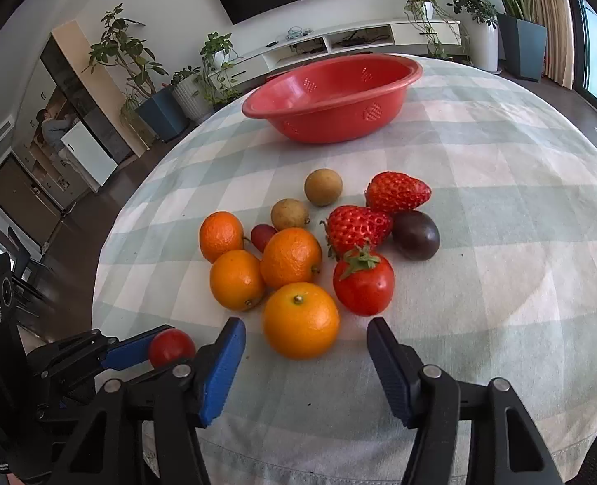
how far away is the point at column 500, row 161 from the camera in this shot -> 15.4cm.
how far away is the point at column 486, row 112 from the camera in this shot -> 19.9cm.
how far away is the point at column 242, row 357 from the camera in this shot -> 13.9cm.
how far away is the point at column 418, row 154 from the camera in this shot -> 18.8cm.
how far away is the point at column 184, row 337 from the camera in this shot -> 13.5cm.
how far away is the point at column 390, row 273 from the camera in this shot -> 11.4cm.
